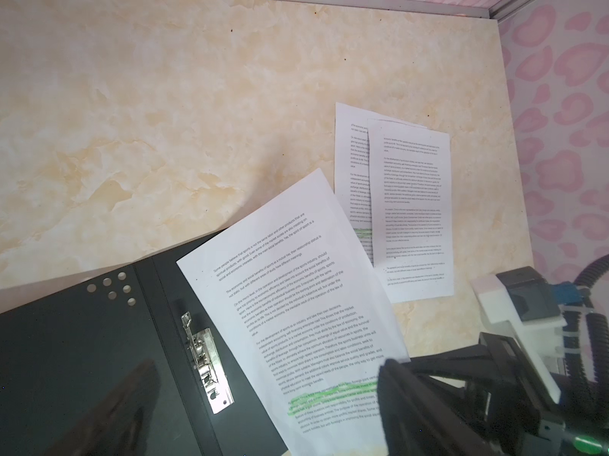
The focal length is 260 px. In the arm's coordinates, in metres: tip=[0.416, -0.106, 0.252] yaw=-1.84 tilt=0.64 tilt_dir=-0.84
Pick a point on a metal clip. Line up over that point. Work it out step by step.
Metal clip: pixel (209, 368)
Where the gripper would land: (191, 283)
Offset right in the picture: about 0.023 m
Offset up in the picture: about -0.102 m
Picture right, in the arm's axes = (cos(yaw), sin(yaw)) = (cos(-1.84), sin(-1.84)) = (-0.266, -0.964)
Picture up, in the arm's axes = (-sin(yaw), cos(yaw)) = (0.964, -0.266)
Move = offset right * picture right + offset up * picture up = 0.023 * (-0.266, -0.964) + (-0.102) * (0.964, -0.266) = (-0.104, 0.005) m
Goal = tip + move = (0.416, -0.106) + (-0.104, 0.005) = (0.312, -0.101) m
Length of the move = sqrt((-0.104)^2 + 0.005^2) = 0.104 m
Lined up before moving (within 0.02 m)? 0.104 >= 0.02, so no
